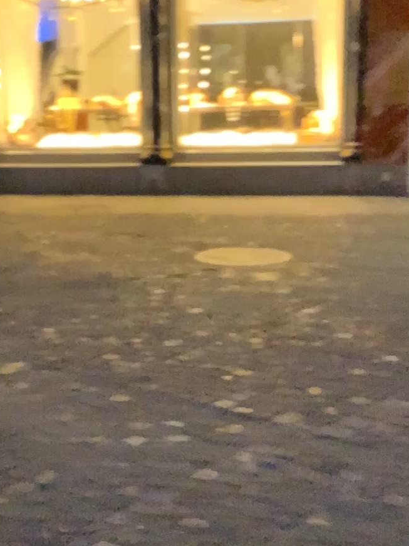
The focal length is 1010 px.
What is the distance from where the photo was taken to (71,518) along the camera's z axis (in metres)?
2.97

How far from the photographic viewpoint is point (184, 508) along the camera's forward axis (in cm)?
305

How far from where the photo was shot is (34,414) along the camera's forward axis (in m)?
3.89

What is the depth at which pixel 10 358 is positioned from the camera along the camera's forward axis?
15.2 feet

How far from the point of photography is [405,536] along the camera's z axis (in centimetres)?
288

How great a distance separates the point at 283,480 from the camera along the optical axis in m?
3.28

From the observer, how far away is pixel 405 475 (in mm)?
3326

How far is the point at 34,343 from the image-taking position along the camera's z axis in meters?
4.87
